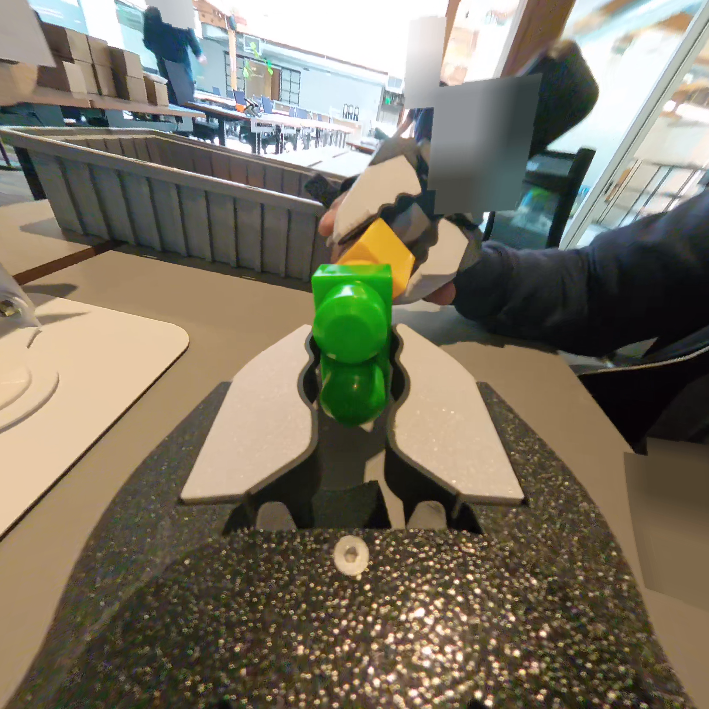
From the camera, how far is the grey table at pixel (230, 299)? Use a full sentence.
By my estimate, the grey table at pixel (230, 299) is 33.0 cm from the camera.
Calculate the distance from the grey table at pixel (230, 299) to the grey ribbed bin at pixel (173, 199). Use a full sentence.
Between the grey table at pixel (230, 299) and the grey ribbed bin at pixel (173, 199), the distance is 13.7 cm.
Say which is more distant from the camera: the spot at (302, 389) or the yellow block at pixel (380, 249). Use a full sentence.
From the camera's viewpoint, the farther of the spot at (302, 389) and the yellow block at pixel (380, 249) is the yellow block at pixel (380, 249).
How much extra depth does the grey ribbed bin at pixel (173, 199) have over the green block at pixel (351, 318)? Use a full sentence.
The depth gap between the green block at pixel (351, 318) and the farther grey ribbed bin at pixel (173, 199) is 24.2 cm.
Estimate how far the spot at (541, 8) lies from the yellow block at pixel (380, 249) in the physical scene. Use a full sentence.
The 3D distance between the yellow block at pixel (380, 249) and the spot at (541, 8) comes to 180.8 cm.
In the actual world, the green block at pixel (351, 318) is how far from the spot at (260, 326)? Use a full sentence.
Taking depth into account, the green block at pixel (351, 318) and the spot at (260, 326) are 22.4 cm apart.
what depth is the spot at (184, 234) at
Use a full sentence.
The camera depth at the spot at (184, 234) is 36.8 cm.
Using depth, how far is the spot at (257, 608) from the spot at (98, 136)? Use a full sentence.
A string stretched from the spot at (257, 608) to the spot at (98, 136) would measure 61.9 cm.
